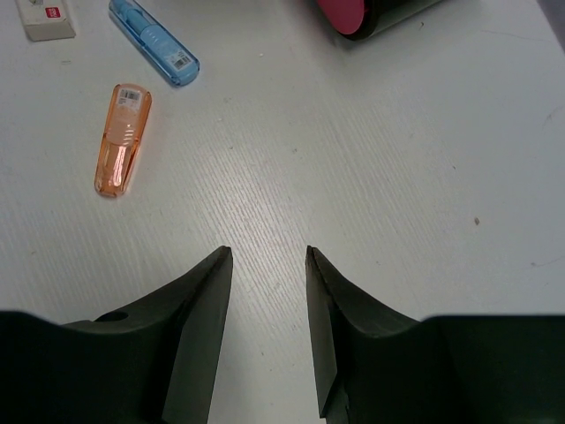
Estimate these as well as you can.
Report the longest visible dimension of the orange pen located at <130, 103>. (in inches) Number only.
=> 3.4
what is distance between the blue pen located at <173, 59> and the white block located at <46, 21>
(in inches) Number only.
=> 3.5
